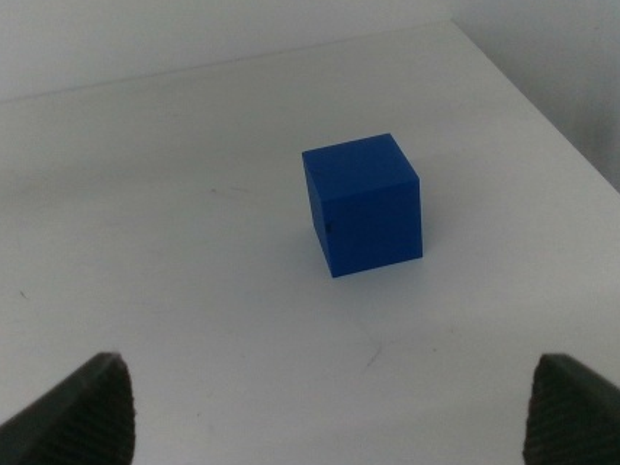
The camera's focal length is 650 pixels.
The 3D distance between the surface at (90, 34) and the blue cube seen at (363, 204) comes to 38.9cm.
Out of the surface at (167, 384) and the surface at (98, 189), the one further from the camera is the surface at (98, 189).
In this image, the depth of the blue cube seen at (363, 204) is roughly 32.5cm.
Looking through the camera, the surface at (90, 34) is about 59.3cm away.
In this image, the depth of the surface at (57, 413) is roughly 9.1cm.
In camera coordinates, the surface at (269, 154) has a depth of 47.0cm.
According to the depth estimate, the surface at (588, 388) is 10.1cm from the camera.
